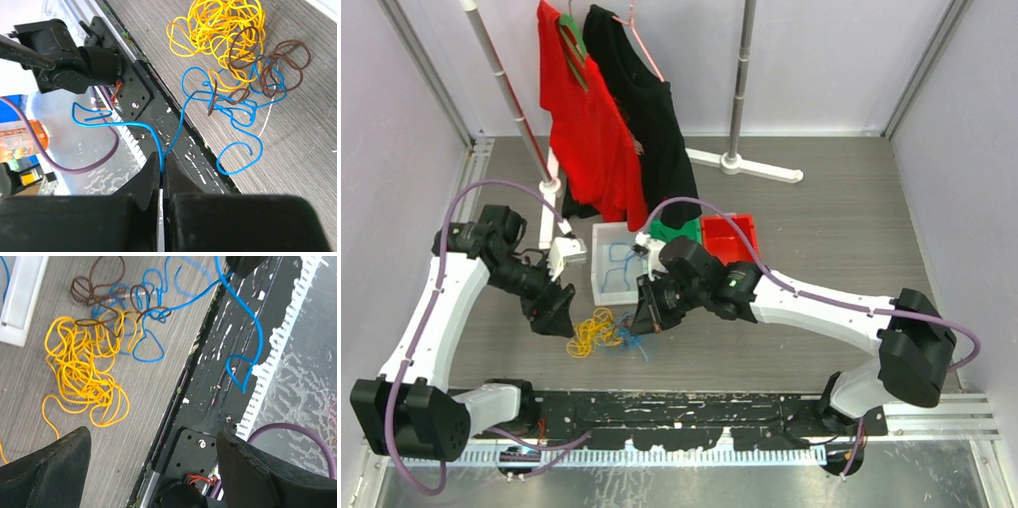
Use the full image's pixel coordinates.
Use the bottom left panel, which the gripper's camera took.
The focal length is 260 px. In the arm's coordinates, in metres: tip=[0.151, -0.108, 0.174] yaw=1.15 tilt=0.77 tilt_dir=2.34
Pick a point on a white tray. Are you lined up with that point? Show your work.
White tray: pixel (21, 304)
Where the gripper would land if lowered straight down: (106, 394)
Offset right in the image ≈ -0.076 m
Offset up in the image ≈ 0.087 m
Image right, in the arm's axes = (cos(yaw), sin(yaw)) = (cos(1.15), sin(1.15)) = (0.408, 0.913)
Image up, in the arm's axes = (-sin(yaw), cos(yaw)) = (-0.913, 0.408)
Move = offset right × image right + offset up × image up = -0.076 × (0.408, 0.913) + 0.087 × (-0.913, 0.408) = (-0.110, -0.034) m
New position = tip + move = (0.151, -0.108) + (-0.110, -0.034) = (0.041, -0.142) m
Length of the move = √((-0.110)² + (-0.034)²) = 0.115 m
Lined up (within 0.02 m)? 0.115 ≥ 0.02, so no
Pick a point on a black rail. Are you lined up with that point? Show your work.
Black rail: pixel (257, 334)
Where the gripper would land if lowered straight down: (106, 394)
Offset right in the image ≈ 0.211 m
Offset up in the image ≈ 0.074 m
Image right, in the arm's axes = (cos(yaw), sin(yaw)) = (cos(1.15), sin(1.15)) = (0.408, 0.913)
Image up, in the arm's axes = (-sin(yaw), cos(yaw)) = (-0.913, 0.408)
Move = offset right × image right + offset up × image up = 0.211 × (0.408, 0.913) + 0.074 × (-0.913, 0.408) = (0.019, 0.223) m
New position = tip + move = (0.151, -0.108) + (0.019, 0.223) = (0.170, 0.115) m
Length of the move = √(0.019² + 0.223²) = 0.224 m
Lined up (within 0.02 m)? 0.224 ≥ 0.02, so no
